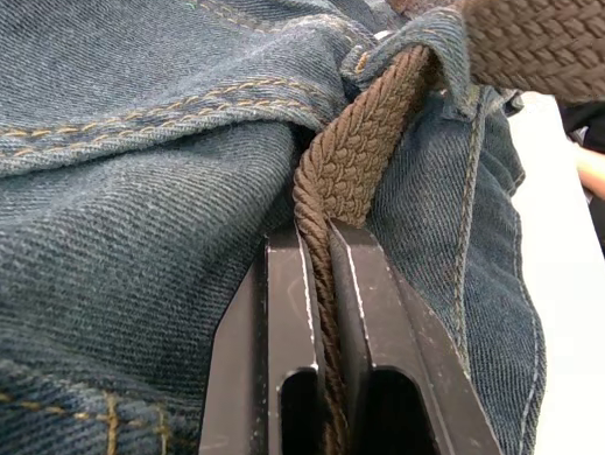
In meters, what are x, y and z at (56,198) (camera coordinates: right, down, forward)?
(-0.040, -0.005, 0.072)

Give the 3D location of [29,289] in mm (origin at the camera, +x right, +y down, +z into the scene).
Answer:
(-37, 8, 60)

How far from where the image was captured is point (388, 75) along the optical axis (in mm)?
99

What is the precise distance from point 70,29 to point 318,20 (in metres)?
0.069

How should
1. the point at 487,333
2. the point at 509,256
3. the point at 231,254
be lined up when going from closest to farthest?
the point at 231,254, the point at 487,333, the point at 509,256

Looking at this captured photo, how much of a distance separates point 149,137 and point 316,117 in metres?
0.038

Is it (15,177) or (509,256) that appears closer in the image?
(15,177)

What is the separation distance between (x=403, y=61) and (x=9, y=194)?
0.081m

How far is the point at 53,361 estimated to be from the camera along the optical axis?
6.0 cm

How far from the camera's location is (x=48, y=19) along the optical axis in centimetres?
9.1

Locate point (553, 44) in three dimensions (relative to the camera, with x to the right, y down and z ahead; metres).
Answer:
(0.056, -0.041, 0.104)

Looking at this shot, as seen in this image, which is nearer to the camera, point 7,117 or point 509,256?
point 7,117

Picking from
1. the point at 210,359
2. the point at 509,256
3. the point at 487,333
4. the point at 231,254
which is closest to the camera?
the point at 210,359

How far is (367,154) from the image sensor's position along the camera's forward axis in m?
0.099

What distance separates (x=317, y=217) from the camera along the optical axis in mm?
84

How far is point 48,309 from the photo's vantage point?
0.061 m

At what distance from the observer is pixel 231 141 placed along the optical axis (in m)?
0.095

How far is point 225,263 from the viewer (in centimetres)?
8.6

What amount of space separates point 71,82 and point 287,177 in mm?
48

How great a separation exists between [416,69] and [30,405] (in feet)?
0.308

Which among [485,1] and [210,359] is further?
[485,1]

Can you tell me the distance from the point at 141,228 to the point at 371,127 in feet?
0.172

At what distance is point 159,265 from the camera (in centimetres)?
7.3
